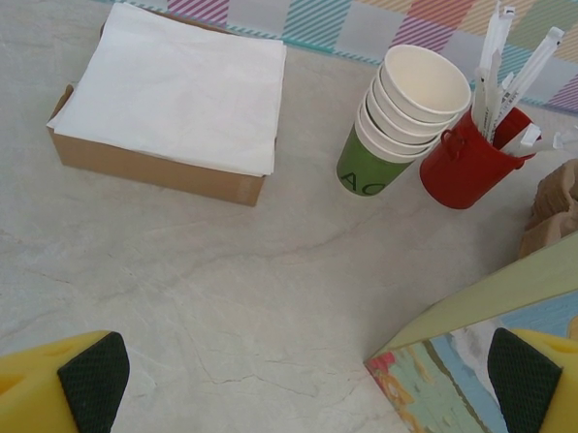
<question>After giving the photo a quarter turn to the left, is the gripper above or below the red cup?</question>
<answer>below</answer>
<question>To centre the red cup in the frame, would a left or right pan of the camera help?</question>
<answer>right</answer>
